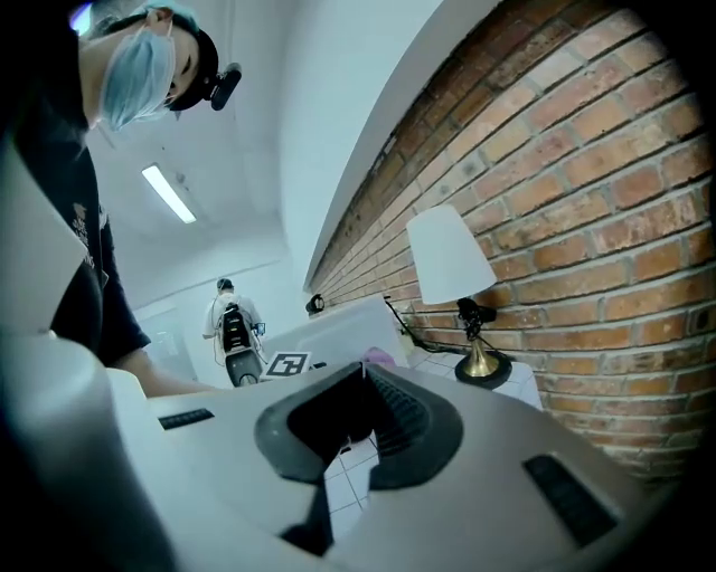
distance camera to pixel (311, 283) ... 8.9 feet
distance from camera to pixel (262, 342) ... 1.0 feet
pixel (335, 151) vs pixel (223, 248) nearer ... Pixel (335, 151)
